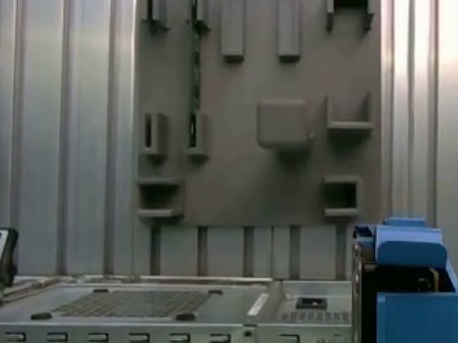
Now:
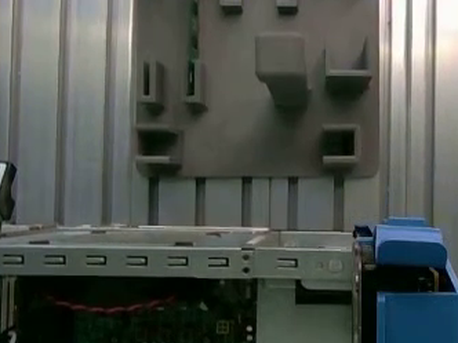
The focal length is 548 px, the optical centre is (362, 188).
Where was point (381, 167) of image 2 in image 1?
[383, 214]
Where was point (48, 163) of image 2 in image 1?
[51, 212]
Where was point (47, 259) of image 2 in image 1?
[49, 337]
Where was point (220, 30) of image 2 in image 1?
[221, 80]
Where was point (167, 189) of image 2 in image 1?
[169, 236]
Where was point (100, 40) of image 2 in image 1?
[102, 88]
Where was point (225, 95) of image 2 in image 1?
[227, 144]
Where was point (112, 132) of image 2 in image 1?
[114, 181]
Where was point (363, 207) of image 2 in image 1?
hidden
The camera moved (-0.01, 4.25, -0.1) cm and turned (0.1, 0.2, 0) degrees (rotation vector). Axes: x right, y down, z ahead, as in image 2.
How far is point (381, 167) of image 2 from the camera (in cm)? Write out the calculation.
Same point in image 1: (383, 214)
Lens distortion: small
With the camera's turn undone = (383, 214) rotated by (-0.1, -0.2, 0) degrees = (381, 215)
Parallax in y = 215 - 167 = 48 px
Pixels from centre = 215 - 188 = 27 px
Depth = (focal length · move down - pixels from centre · move ahead) / parallax = (548 · 4.25 - 27 · (-0.1)) / 48 = (2329 - (-2.7)) / 48 = 2331.7 / 48 = 48.6 cm
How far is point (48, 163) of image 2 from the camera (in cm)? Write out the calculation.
Same point in image 1: (51, 212)
Lens distortion: small
With the camera's turn undone = (51, 212) rotated by (-0.1, -0.2, 0) degrees = (48, 213)
Parallax in y = 213 - 163 = 50 px
Pixels from centre = 213 - 188 = 25 px
Depth = (focal length · move down - pixels from centre · move ahead) / parallax = (548 · 4.25 - 25 · (-0.1)) / 50 = (2329 - (-2.5)) / 50 = 2331.5 / 50 = 46.6 cm
